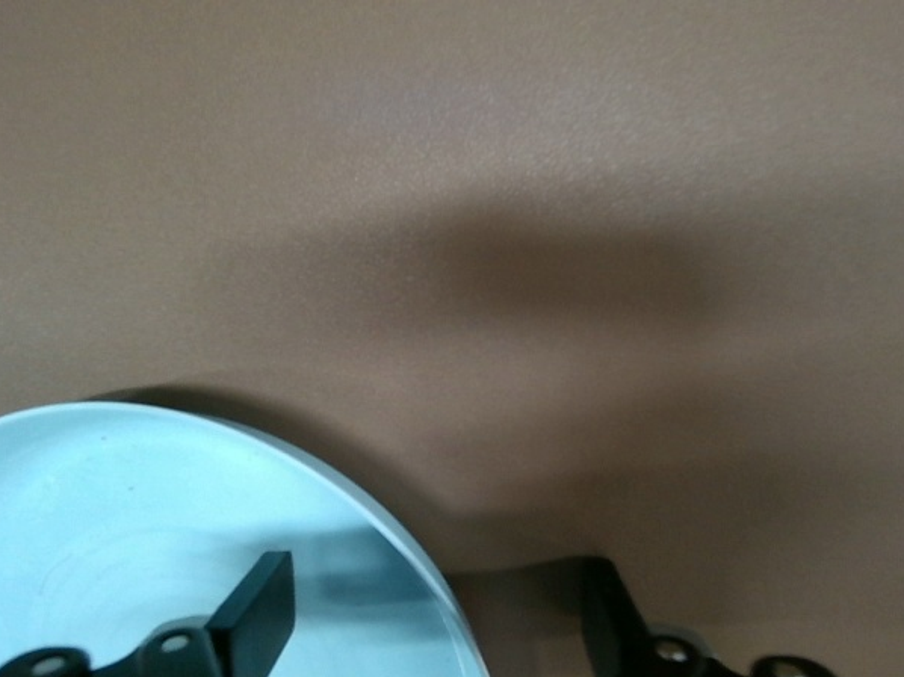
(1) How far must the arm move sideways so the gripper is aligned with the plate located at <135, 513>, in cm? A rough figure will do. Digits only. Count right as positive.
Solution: -8
